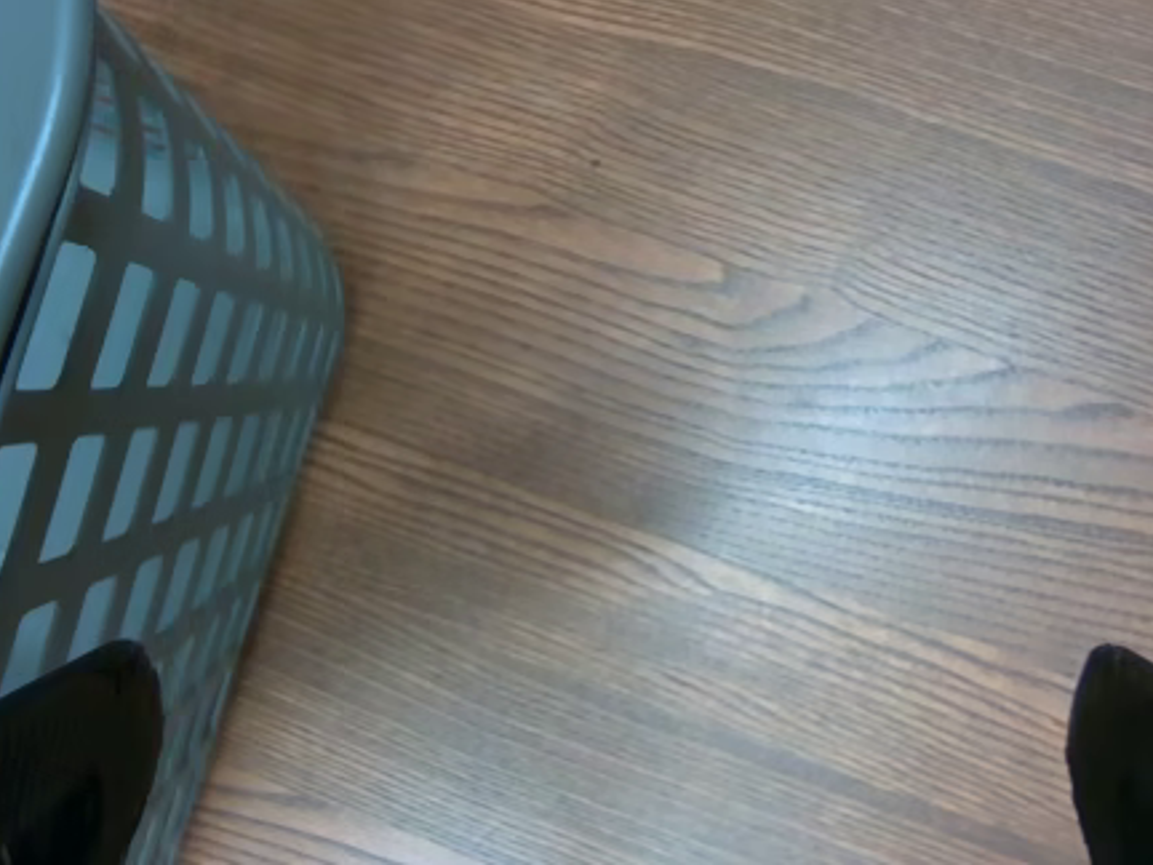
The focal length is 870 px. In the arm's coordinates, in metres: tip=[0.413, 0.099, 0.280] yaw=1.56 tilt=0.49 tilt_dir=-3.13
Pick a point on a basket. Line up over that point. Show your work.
Basket: at (62, 521)
Spot straight below the gripper: (612, 488)
Offset right in the image ≈ -0.114 m
Offset up in the image ≈ 0.008 m (measured in the arm's xy plane; from this camera angle, the point appears below the landing spot)
Image right, in the arm's axes = (cos(yaw), sin(yaw)) = (cos(1.56), sin(1.56)) = (0.011, 1.000)
Image up, in the arm's axes = (-sin(yaw), cos(yaw)) = (-1.000, 0.011)
Move = offset right × image right + offset up × image up = -0.114 × (0.011, 1.000) + 0.008 × (-1.000, 0.011) = (-0.009, -0.114) m
Target = tip + move = (0.413, 0.099) + (-0.009, -0.114) = (0.404, -0.015) m
Length of the move = √((-0.009)² + (-0.114)²) = 0.114 m
Lined up before moving (within 0.02 m)? 0.114 ≥ 0.02, so no
